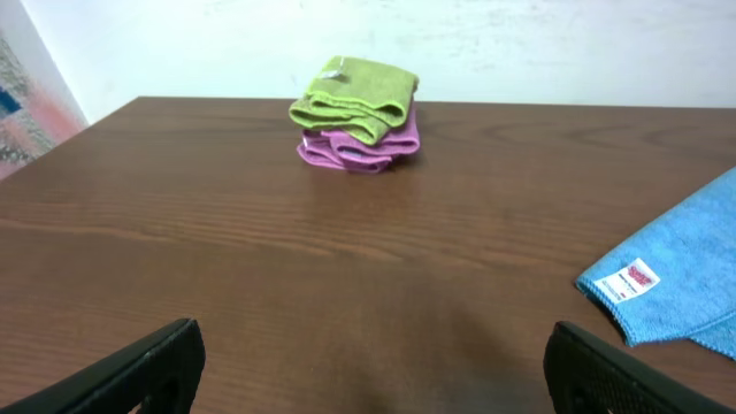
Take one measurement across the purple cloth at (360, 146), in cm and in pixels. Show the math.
Physical size ~ 13.9 cm
Opposite edges: (304, 159), (418, 134)
Apparent size = sqrt((418 - 304)**2 + (159 - 134)**2) = 117 px
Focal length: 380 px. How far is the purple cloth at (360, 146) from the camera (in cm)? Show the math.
Depth = focal length * physical size / apparent size = 380 * 13.9 / 117 = 45.1 cm
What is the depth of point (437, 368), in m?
0.248
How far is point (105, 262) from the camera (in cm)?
34.1
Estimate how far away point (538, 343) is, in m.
0.258
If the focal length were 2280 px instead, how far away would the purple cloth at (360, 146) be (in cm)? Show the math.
Depth = focal length * physical size / apparent size = 2280 * 13.9 / 117 = 270.9 cm
